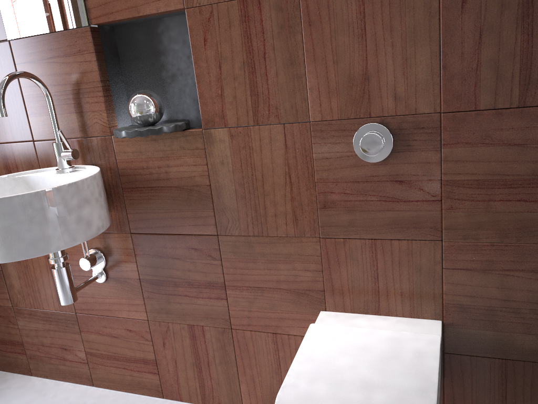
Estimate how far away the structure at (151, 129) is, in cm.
137.2
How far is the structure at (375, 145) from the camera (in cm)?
114.1
